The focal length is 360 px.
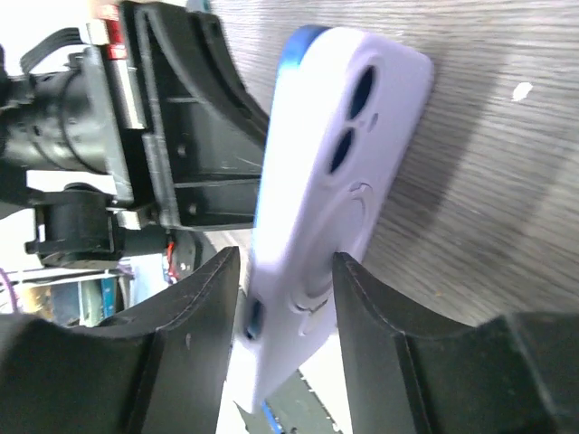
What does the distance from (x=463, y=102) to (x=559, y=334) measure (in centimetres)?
11.7

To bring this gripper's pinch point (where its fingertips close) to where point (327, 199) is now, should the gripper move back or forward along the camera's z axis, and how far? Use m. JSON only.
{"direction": "back", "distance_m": 0.037}

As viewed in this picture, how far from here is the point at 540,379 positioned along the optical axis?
32 millimetres

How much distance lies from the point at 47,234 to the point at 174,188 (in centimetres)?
26.0

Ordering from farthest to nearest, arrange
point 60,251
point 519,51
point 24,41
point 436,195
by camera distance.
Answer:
1. point 24,41
2. point 60,251
3. point 436,195
4. point 519,51

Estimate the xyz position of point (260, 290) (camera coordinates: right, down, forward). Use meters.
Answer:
(-0.010, 0.025, 0.118)

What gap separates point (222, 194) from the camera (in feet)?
0.571

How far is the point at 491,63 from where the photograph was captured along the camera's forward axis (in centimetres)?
12.1

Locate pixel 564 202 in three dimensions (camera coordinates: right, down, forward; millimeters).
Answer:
(82, -4, 105)

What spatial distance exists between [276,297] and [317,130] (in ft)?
0.182

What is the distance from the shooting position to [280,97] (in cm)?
9.7

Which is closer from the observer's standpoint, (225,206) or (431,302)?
(431,302)

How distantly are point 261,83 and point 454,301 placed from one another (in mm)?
194

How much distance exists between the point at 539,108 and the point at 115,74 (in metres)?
0.158

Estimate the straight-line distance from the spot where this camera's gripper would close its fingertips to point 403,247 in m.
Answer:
0.053

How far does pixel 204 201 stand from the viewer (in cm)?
17.7

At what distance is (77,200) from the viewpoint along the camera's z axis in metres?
0.365

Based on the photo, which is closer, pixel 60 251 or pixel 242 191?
pixel 242 191

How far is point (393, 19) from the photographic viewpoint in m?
0.154

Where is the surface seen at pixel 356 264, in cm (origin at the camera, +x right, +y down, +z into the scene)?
(2.3, 1.7, 12.3)

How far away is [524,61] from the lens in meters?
0.112

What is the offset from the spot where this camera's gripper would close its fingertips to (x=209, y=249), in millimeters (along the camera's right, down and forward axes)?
(-80, 15, 211)

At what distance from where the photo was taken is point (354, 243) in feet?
0.498

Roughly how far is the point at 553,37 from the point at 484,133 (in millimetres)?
32

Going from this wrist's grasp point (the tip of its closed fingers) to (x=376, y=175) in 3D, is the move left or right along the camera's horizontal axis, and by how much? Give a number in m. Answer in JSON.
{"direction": "right", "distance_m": 0.036}

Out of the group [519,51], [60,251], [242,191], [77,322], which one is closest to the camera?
[519,51]

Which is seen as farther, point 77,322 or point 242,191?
point 77,322
